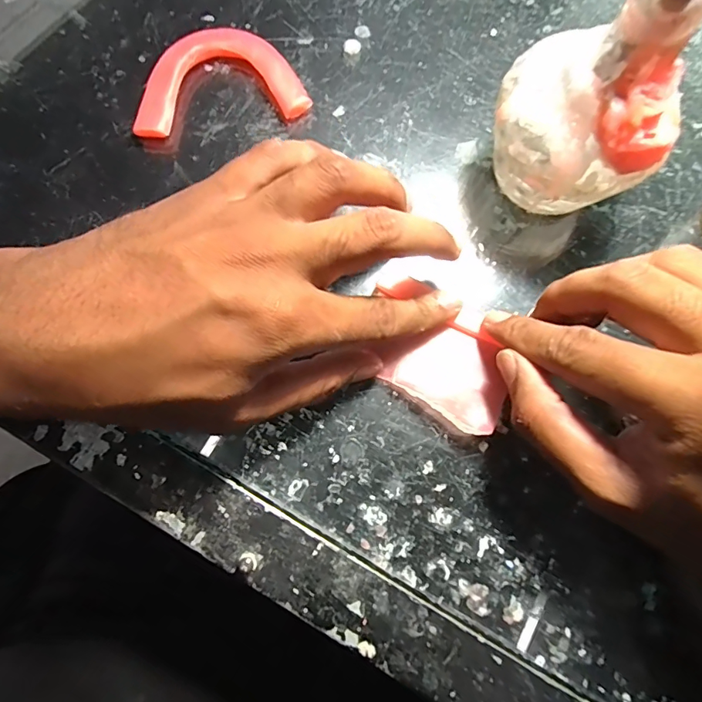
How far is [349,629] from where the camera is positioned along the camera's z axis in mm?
184

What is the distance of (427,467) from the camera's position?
7.86 inches

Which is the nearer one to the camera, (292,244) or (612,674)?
(292,244)

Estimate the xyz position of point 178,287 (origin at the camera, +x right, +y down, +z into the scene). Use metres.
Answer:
(-0.055, -0.020, 0.138)

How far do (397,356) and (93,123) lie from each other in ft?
0.660

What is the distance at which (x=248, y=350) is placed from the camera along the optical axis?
0.143 m

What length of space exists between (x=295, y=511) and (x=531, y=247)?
0.598ft

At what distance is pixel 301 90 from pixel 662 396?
216 mm

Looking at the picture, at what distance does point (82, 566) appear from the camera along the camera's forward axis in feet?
1.259

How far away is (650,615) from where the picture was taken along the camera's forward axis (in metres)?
0.188

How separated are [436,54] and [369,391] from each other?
0.197m

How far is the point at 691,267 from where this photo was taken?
0.492 feet

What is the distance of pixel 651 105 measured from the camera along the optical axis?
0.507ft

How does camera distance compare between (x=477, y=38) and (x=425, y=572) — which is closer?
(x=425, y=572)

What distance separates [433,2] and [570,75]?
135 millimetres

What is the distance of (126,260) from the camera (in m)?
0.141

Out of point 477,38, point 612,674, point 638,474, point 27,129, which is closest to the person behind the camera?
point 638,474

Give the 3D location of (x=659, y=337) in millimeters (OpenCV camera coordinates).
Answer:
(102, -4, 144)

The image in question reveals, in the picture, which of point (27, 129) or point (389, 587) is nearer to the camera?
point (389, 587)

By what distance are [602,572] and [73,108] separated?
13.48 inches

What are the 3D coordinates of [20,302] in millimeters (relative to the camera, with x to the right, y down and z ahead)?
(-101, -15, 133)

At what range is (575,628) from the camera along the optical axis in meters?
0.185

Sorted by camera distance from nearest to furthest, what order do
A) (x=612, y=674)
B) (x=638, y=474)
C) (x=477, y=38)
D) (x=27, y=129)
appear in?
(x=638, y=474), (x=612, y=674), (x=27, y=129), (x=477, y=38)
